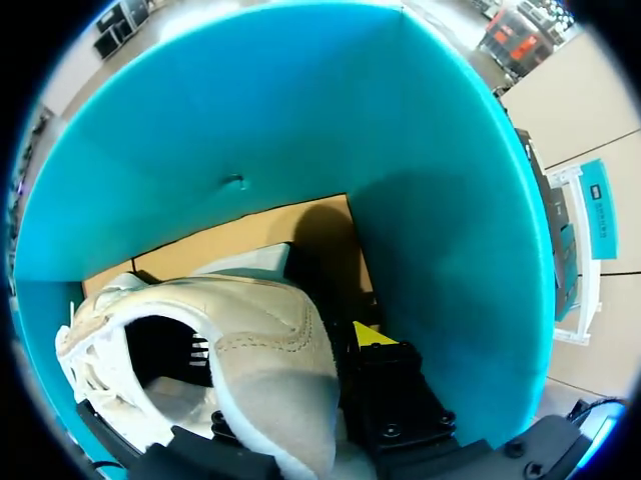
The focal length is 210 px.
Question: Work out how far point 328,119 is from the camera's viewpoint.
(1) 27.0 cm
(2) 7.8 cm
(3) 14.5 cm
(4) 50.2 cm
Answer: (2) 7.8 cm

Question: Need depth of point 260,175 from the camera.
(1) 5.6 cm
(2) 19.8 cm
(3) 10.5 cm
(4) 3.0 cm
Answer: (3) 10.5 cm

Question: What distance separates point 229,189 from the camera?
(1) 10.6 cm
(2) 20.7 cm
Answer: (1) 10.6 cm

Question: Work out how far point 181,132 is from the camera's viewpoint.
(1) 12.1 cm
(2) 5.4 cm
(3) 8.1 cm
Answer: (2) 5.4 cm

